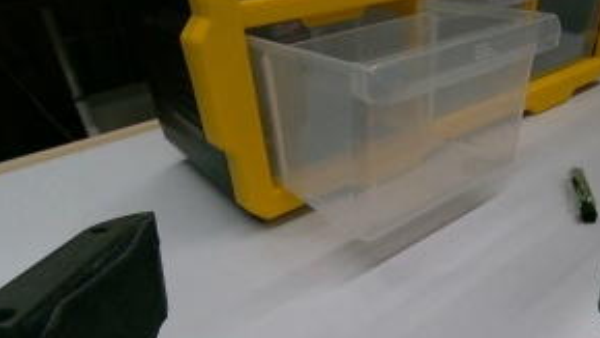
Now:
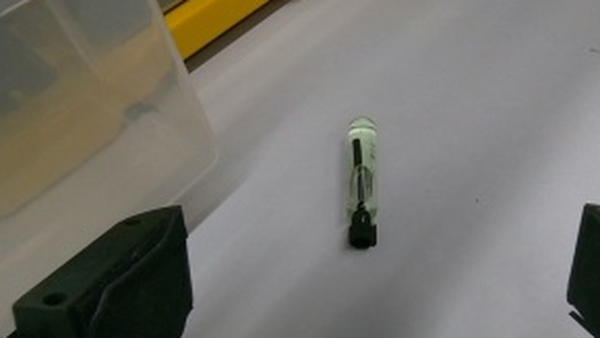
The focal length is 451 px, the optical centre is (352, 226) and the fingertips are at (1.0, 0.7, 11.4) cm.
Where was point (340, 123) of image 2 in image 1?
[558, 174]
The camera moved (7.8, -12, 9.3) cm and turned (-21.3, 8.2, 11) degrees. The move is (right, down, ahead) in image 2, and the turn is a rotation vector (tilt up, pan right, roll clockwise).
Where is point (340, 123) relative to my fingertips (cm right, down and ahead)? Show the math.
In image 1: (558, 174)
Lens distortion: small
Corrected for the turn = (558, 174) rotated by (21.3, -8.2, -11) degrees = (475, -41)
Disparity in y = -41 − 123 = -164 px
Pixels from centre = -41 − 226 = -267 px
Depth = (focal length × move down − pixels from centre × move ahead) ÷ disparity = (451 × (-12) − (-267) × 9.3) ÷ (-164) = (-5412 − (-2483.1)) ÷ (-164) = -2928.9 ÷ (-164) = 17.9 cm
Right of the camera = (x − centre x) × depth ÷ focal length = (340 − 352) × 17.9 ÷ 451 = -0.5 cm
Down from the camera = (y − centre y) × depth ÷ focal length = (123 − 226) × 17.9 ÷ 451 = -4.1 cm
Offset = (right, down, depth) − fingertips = (-0.5, -4.1, 17.9) − (1.0, 0.7, 11.4) = (-1.5, -4.8, 6.5) cm
Would closing now pinch that exact spot? no
